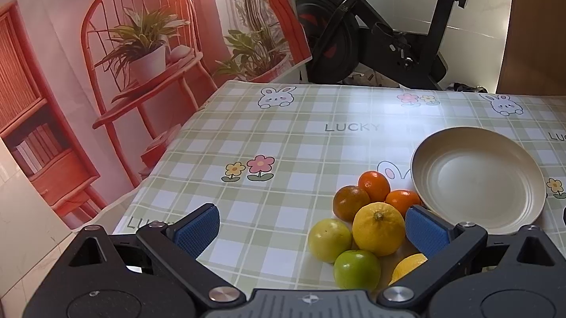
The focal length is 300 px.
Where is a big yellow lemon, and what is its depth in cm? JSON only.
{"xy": [378, 228], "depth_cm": 25.8}
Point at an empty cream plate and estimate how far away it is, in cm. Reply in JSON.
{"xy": [475, 179], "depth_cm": 35.0}
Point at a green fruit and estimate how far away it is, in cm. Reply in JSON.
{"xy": [356, 270], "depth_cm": 24.5}
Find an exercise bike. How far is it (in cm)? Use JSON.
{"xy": [376, 27], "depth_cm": 93.1}
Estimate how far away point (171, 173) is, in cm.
42.8
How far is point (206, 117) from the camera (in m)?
0.54
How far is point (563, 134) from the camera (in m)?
0.39
